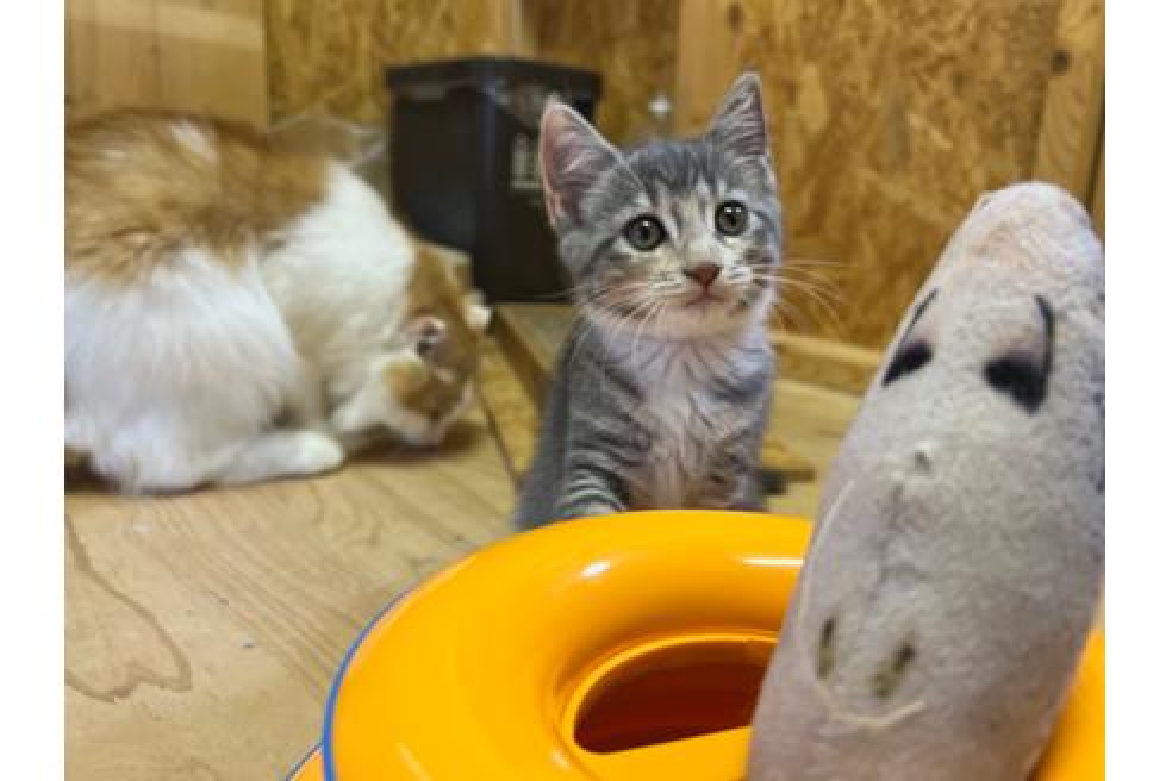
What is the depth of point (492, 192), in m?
0.727
